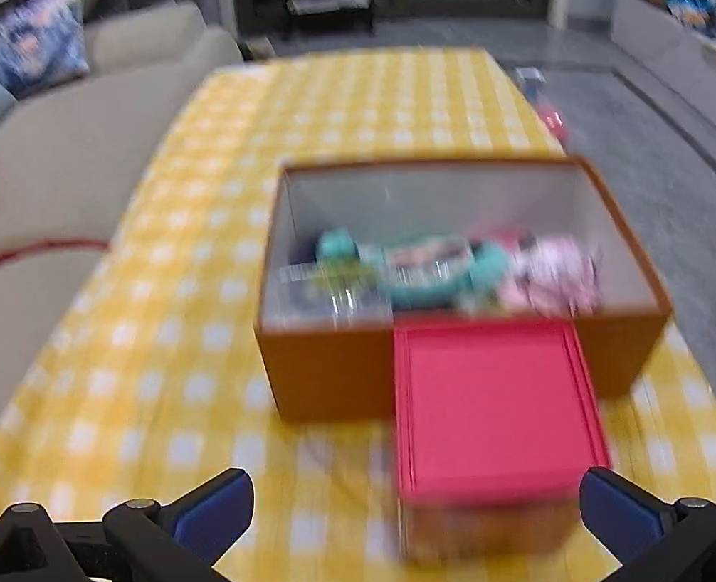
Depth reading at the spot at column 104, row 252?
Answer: approximately 63.8 centimeters
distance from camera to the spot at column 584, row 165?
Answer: approximately 45.9 centimeters
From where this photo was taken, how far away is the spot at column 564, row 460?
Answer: approximately 24.6 centimeters
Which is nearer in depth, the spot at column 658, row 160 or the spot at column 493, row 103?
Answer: the spot at column 493, row 103
